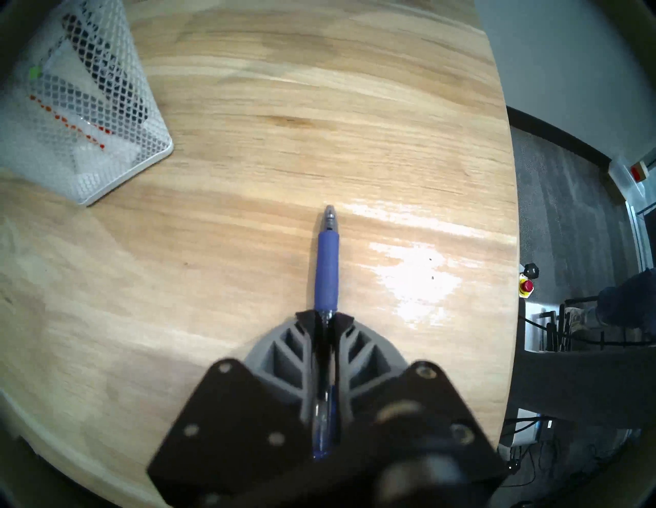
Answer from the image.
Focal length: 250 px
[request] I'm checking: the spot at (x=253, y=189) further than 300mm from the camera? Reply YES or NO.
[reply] NO
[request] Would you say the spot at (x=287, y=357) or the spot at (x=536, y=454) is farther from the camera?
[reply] the spot at (x=536, y=454)
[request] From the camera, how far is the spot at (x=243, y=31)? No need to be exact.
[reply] 183mm
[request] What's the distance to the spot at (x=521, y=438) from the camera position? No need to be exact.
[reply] 463mm
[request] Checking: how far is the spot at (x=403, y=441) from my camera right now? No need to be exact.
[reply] 50mm
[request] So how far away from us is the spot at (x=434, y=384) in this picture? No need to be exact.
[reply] 69mm
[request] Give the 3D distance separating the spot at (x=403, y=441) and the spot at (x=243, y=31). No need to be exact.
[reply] 282mm
